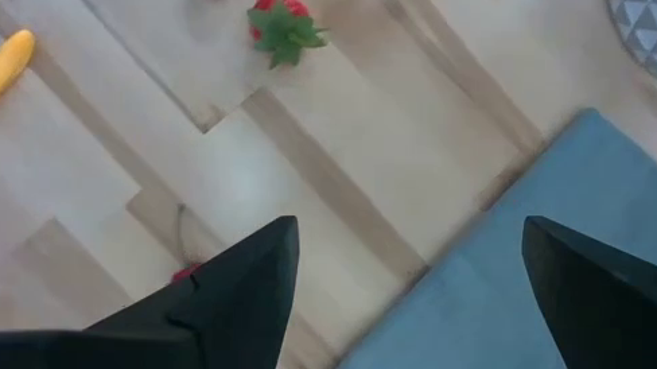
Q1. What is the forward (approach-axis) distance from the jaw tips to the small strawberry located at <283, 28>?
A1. 13.3 centimeters.

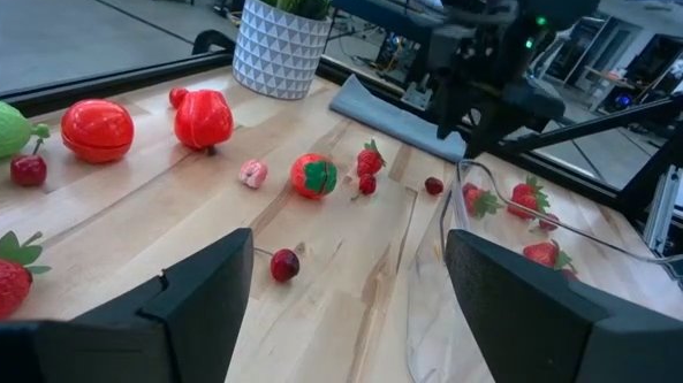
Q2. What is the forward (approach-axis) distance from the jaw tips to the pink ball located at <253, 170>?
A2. 24.0 centimeters.

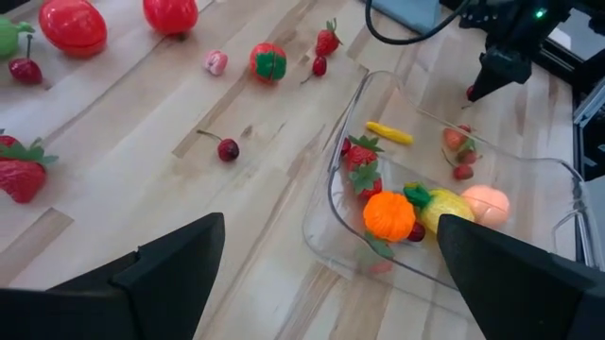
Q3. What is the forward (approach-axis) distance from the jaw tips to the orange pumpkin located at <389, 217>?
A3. 17.2 centimeters.

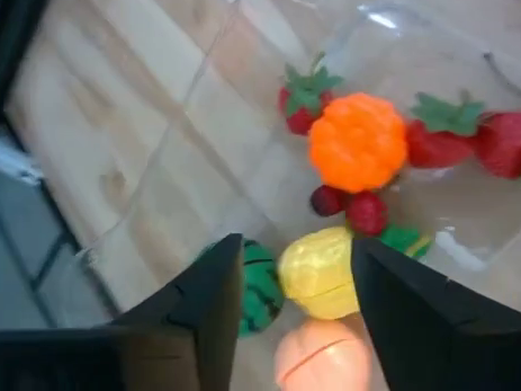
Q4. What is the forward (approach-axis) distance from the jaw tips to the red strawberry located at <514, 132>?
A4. 6.3 centimeters.

